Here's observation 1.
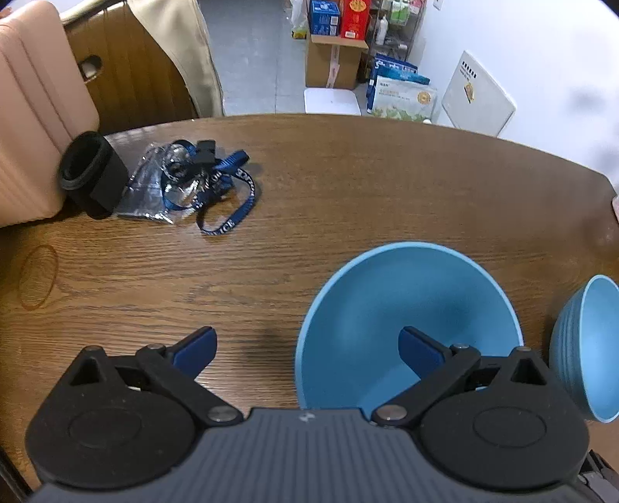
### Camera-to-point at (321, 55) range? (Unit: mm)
1315

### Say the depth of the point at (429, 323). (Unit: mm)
197

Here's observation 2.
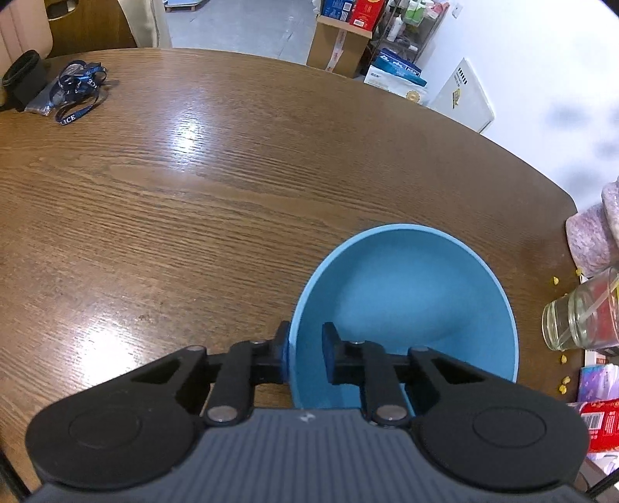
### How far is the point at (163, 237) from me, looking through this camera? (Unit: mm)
199

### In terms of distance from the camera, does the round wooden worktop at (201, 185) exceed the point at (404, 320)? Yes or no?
Yes.

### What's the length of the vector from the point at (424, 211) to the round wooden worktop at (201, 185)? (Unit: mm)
204

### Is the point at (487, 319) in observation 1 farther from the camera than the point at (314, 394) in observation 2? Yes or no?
Yes.

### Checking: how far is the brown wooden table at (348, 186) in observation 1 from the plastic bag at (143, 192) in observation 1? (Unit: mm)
204

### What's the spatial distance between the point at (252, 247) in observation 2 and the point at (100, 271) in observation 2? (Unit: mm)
122

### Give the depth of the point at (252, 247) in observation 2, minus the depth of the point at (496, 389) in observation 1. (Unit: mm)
153

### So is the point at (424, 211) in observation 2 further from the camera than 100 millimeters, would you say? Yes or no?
Yes.

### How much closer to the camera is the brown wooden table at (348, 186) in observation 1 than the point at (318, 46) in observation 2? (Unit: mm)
1053

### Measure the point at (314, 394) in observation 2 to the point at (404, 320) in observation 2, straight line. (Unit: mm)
86

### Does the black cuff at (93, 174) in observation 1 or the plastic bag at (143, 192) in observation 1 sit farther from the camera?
plastic bag

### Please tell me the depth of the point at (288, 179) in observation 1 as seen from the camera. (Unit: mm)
272

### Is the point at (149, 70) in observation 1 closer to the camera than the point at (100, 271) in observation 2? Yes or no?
No.

